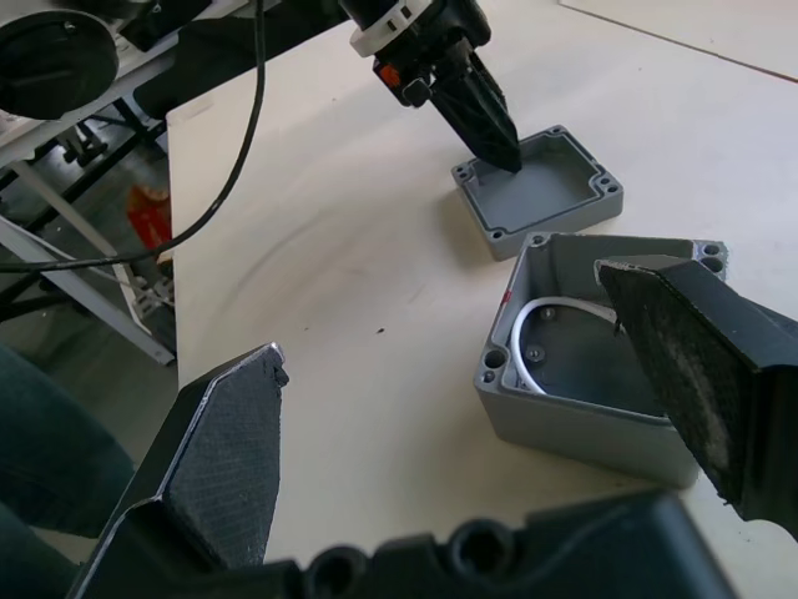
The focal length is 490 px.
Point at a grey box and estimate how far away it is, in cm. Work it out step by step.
Position in the image: (564, 192)
Endpoints: (474, 216), (600, 164)
Apparent size = √((600 - 474)² + (216 - 164)²) = 136 px
Actual size ≈ 7.4 cm
Distance from the camera = focal length × actual size / apparent size = 490 × 7.4 / 136 = 26.7 cm
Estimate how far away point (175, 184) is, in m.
0.415
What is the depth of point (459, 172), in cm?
29.9
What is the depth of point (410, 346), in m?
0.234
